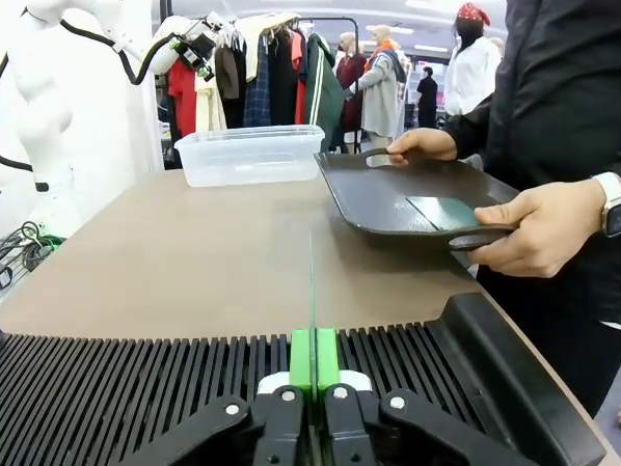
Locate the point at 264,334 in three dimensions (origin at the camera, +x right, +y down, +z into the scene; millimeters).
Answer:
(-39, 85, 304)

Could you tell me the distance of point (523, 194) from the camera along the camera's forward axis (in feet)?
0.996

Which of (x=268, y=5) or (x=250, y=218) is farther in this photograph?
(x=268, y=5)

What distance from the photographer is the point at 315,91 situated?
1.776 metres

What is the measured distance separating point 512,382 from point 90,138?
2.078m

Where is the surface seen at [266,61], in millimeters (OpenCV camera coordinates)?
(-225, -883, 1790)

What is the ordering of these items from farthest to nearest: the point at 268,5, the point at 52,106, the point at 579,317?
1. the point at 268,5
2. the point at 52,106
3. the point at 579,317

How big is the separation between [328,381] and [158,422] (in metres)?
0.151

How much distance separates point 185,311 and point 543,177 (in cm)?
44.0

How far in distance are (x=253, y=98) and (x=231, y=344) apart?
5.727 ft

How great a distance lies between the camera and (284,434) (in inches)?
3.50

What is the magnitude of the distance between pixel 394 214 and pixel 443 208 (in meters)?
0.072

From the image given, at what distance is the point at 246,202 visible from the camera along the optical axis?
674mm

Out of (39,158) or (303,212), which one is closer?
(303,212)

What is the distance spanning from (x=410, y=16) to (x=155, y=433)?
22.272ft

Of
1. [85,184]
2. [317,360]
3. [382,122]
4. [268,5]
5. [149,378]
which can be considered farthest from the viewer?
[268,5]

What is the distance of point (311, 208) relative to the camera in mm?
628

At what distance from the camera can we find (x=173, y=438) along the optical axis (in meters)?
0.083

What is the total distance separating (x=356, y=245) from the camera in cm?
47.8

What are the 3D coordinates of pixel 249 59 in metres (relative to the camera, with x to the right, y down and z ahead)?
(-0.313, -0.901, 1.791)

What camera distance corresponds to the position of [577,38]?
317 mm

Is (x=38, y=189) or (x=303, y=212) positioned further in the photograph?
(x=38, y=189)

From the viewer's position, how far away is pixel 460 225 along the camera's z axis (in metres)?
0.381
